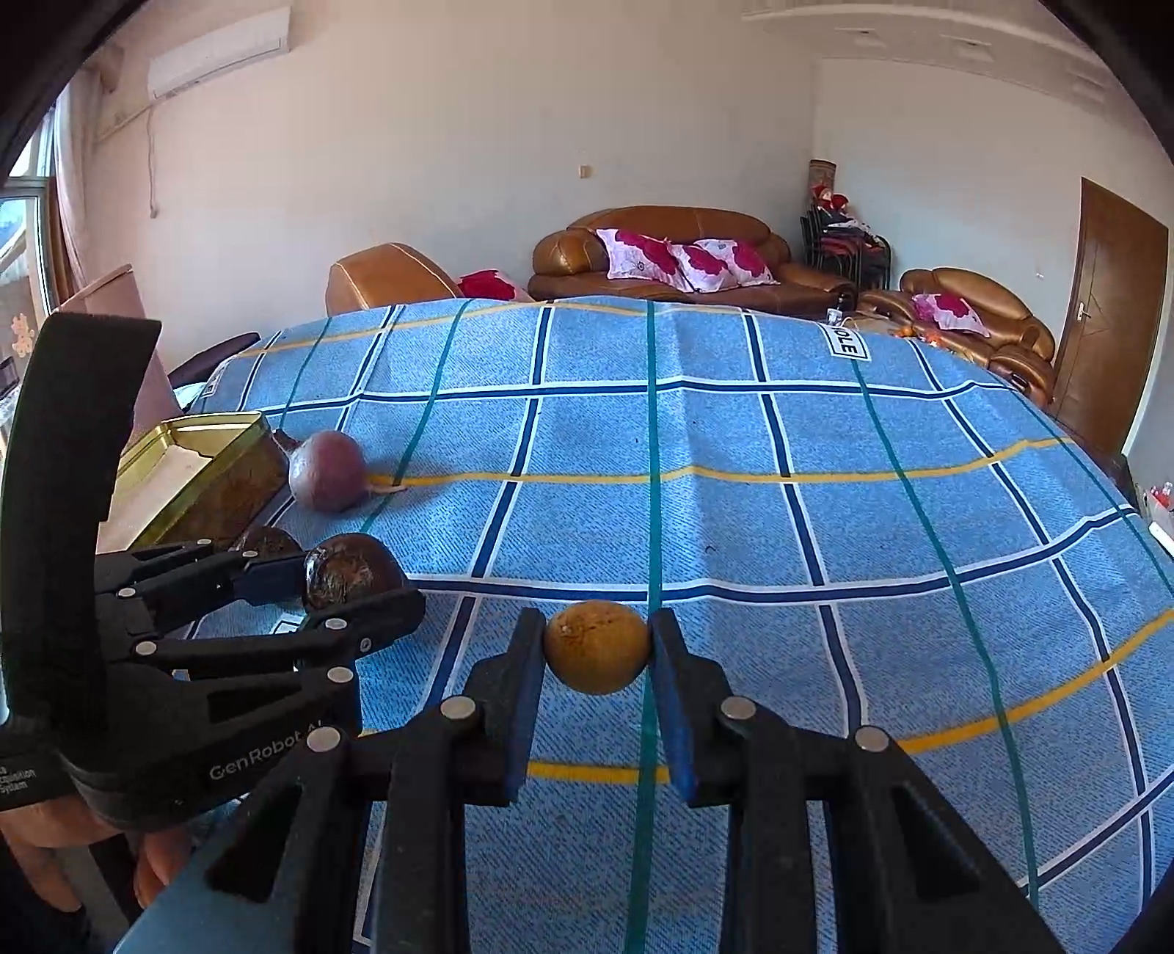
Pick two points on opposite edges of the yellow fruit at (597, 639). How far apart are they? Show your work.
Physical size ≈ 2.4 cm
Edges: (597, 600), (597, 695)
Size in pixels = 695 − 600 = 95 px
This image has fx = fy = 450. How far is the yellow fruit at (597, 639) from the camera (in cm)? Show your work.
Distance from the camera = focal length × physical size / size in pixels = 450 × 2.4 / 95 = 11.4 cm
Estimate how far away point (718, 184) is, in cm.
267.0
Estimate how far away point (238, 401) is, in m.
0.339
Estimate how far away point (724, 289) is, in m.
2.246
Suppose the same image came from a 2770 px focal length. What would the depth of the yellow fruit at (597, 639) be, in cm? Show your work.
Distance from the camera = focal length × physical size / size in pixels = 2770 × 2.4 / 95 = 70.0 cm
